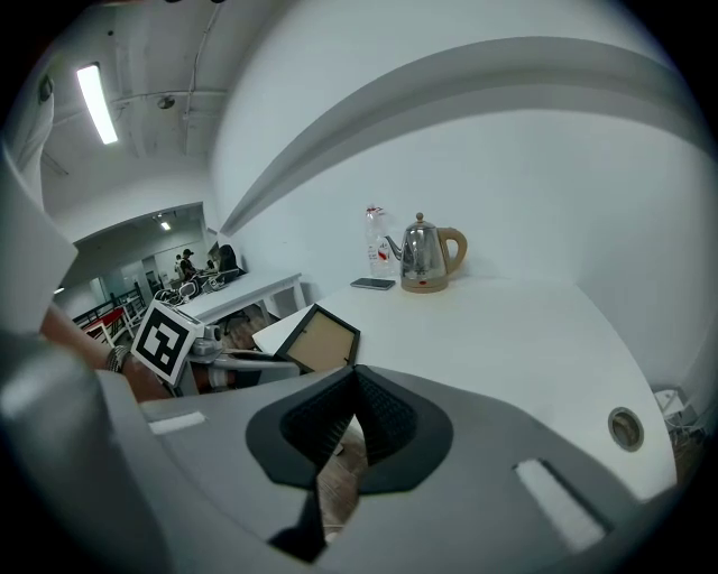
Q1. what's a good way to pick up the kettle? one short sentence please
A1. grip it by the tan handle on its right side and keep it upright.

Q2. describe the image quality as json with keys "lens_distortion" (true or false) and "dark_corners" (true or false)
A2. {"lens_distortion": true, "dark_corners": true}

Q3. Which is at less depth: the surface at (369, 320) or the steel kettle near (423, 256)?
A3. The nearer to the camera, of the surface at (369, 320) and the steel kettle near (423, 256), is the surface at (369, 320).

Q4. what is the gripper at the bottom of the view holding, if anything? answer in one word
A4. nothing

